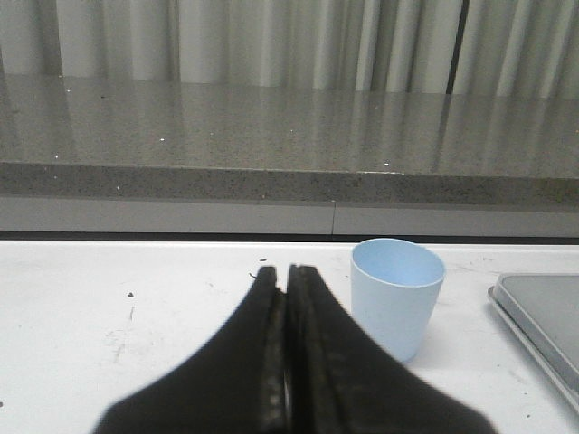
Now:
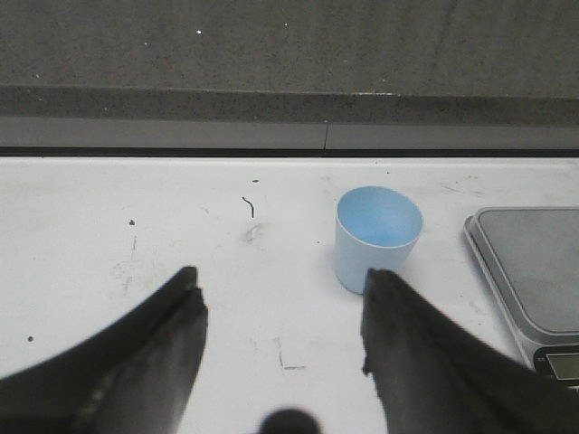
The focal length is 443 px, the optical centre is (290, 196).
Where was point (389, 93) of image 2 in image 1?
[393, 172]
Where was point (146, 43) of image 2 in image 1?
[162, 139]
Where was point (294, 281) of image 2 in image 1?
hidden
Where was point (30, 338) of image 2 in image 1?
[0, 403]
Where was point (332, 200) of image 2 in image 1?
[344, 276]
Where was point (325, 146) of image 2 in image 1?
[332, 231]
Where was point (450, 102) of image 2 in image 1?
[453, 182]
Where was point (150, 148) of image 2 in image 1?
[156, 232]
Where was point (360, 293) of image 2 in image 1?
hidden
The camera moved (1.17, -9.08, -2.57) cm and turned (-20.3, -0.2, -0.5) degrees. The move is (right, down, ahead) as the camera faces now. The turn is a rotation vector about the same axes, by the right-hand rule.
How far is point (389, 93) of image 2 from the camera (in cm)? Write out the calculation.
Same point in image 1: (393, 172)
Lens distortion: small
Corrected for the turn = (393, 172) rotated by (20.3, 0.2, 0.5) degrees = (405, 5)
Shift in y = 5 - 93 = -88 px
Pixels from centre = 5 - 196 = -191 px
Depth = (focal length * move down - pixels from centre * move ahead) / shift = (443 * (-9.08) - (-191) * (-2.57)) / (-88) = (-4022.44 - 490.87) / (-88) = -4513.31 / (-88) = 51.3 cm
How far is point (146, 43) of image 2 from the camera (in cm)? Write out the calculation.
Same point in image 1: (162, 139)
Lens distortion: small
Corrected for the turn = (162, 139) rotated by (20.3, 0.2, 0.5) degrees = (150, -37)
Shift in y = -37 - 43 = -80 px
Pixels from centre = -37 - 196 = -233 px
Depth = (focal length * move down - pixels from centre * move ahead) / shift = (443 * (-9.08) - (-233) * (-2.57)) / (-80) = (-4022.44 - 598.81) / (-80) = -4621.25 / (-80) = 57.8 cm
